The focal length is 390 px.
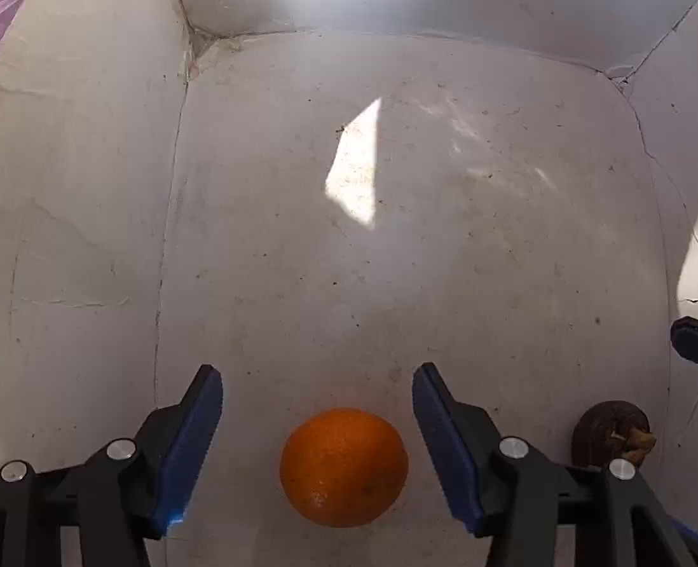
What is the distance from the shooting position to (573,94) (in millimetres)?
164

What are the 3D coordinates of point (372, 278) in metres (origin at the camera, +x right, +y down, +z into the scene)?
(0.009, -0.002, 0.148)

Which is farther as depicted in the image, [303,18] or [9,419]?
[303,18]

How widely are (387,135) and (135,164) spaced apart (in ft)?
0.33

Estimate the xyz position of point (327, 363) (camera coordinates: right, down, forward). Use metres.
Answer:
(-0.008, 0.030, 0.143)

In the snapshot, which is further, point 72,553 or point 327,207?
point 327,207

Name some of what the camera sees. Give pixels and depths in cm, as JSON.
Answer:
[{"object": "orange", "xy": [345, 467], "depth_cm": 10.1}]

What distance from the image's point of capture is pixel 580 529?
63mm

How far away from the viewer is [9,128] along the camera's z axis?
0.06 metres

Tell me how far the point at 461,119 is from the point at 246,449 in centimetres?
16.3

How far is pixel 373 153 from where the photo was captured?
15.5 cm

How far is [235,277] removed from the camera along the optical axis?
0.14 meters

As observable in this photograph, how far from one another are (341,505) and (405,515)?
2.05 inches

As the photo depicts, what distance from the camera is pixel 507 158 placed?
0.16 m

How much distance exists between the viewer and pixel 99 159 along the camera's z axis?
0.316 ft

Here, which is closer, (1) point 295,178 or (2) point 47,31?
(2) point 47,31

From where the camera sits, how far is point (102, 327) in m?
0.10

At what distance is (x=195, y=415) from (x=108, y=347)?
0.05m
